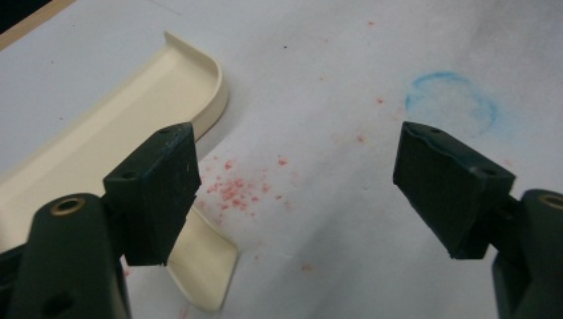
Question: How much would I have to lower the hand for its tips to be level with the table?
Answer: 5.1 cm

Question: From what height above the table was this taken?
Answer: 14.1 cm

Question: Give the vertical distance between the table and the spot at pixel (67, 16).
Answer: 0.0 cm

